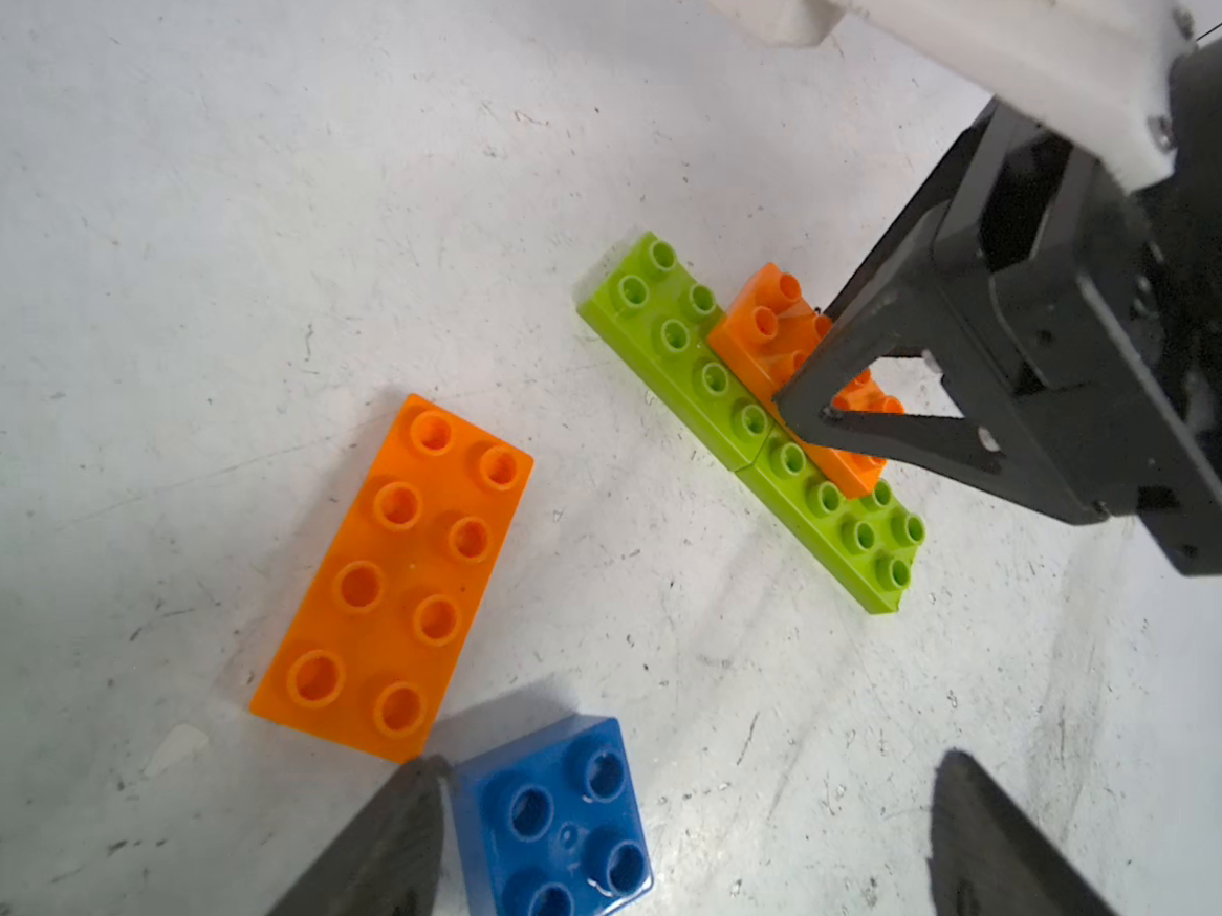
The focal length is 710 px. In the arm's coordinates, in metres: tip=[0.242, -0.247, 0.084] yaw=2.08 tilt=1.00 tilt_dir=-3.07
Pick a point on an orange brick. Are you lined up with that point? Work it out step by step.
Orange brick: at (356, 682)
Where the gripper would land if it went straight down: (510, 757)
Error right in the picture ~ -0.028 m
Error up in the picture ~ 0.012 m
Picture right, in the arm's axes = (cos(yaw), sin(yaw)) = (cos(2.08), sin(2.08)) = (-0.487, 0.873)
Picture up, in the arm's axes = (-sin(yaw), cos(yaw)) = (-0.873, -0.487)
Move = error right * picture right + error up * picture up = -0.028 * (-0.487, 0.873) + 0.012 * (-0.873, -0.487) = (0.003, -0.030) m
Goal = tip + move = (0.242, -0.247) + (0.003, -0.030) = (0.245, -0.277) m
Length of the move = sqrt(0.003**2 + (-0.030)**2) = 0.030 m
Lined up (within 0.02 m)? 0.030 >= 0.02, so no
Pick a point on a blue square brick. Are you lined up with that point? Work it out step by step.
Blue square brick: at (545, 809)
Where the gripper would land if it went straight down: (510, 757)
Error right in the picture ~ 0.006 m
Error up in the picture ~ -0.008 m
Picture right, in the arm's axes = (cos(yaw), sin(yaw)) = (cos(2.08), sin(2.08)) = (-0.487, 0.873)
Picture up, in the arm's axes = (-sin(yaw), cos(yaw)) = (-0.873, -0.487)
Move = error right * picture right + error up * picture up = 0.006 * (-0.487, 0.873) + (-0.008) * (-0.873, -0.487) = (0.004, 0.009) m
Goal = tip + move = (0.242, -0.247) + (0.004, 0.009) = (0.246, -0.238) m
Length of the move = sqrt(0.004**2 + 0.009**2) = 0.010 m
Lined up (within 0.02 m)? 0.010 < 0.02, so yes
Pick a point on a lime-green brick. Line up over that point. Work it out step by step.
Lime-green brick: at (650, 307)
Where the gripper would land if it went straight down: (510, 757)
Error right in the picture ~ 0.036 m
Error up in the picture ~ 0.103 m
Picture right, in the arm's axes = (cos(yaw), sin(yaw)) = (cos(2.08), sin(2.08)) = (-0.487, 0.873)
Picture up, in the arm's axes = (-sin(yaw), cos(yaw)) = (-0.873, -0.487)
Move = error right * picture right + error up * picture up = 0.036 * (-0.487, 0.873) + 0.103 * (-0.873, -0.487) = (-0.107, -0.019) m
Goal = tip + move = (0.242, -0.247) + (-0.107, -0.019) = (0.135, -0.266) m
Length of the move = sqrt((-0.107)**2 + (-0.019)**2) = 0.109 m
Already lined up (within 0.02 m)? 0.109 >= 0.02, so no
